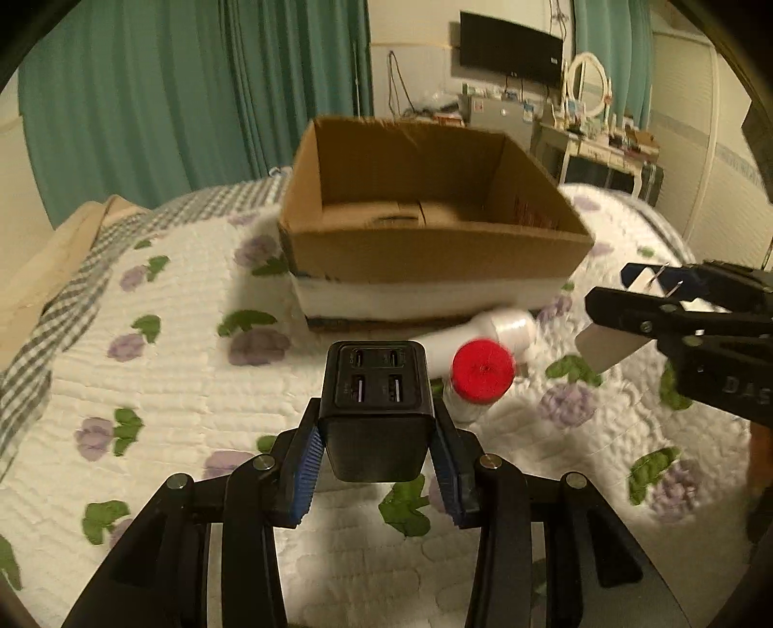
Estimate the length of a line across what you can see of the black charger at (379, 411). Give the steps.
Real size ~ 3.9 cm
Edge pixels: (319, 411), (433, 411)
Size in the image = 433 - 319 = 114 px
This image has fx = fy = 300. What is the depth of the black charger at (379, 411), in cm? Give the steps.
Distance = focal length * real size / size in the image = 300 * 3.9 / 114 = 10.3 cm
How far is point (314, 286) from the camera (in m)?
0.188
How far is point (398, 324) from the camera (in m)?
0.235
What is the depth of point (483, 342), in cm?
16.2
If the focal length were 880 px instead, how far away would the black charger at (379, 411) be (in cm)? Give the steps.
Distance = focal length * real size / size in the image = 880 * 3.9 / 114 = 30.1 cm
